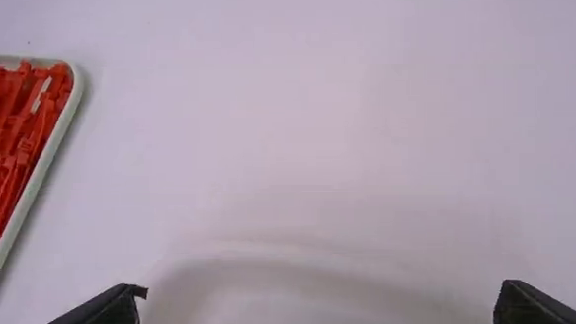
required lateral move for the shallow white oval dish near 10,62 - left
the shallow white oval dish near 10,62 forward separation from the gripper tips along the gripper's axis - 26.0cm
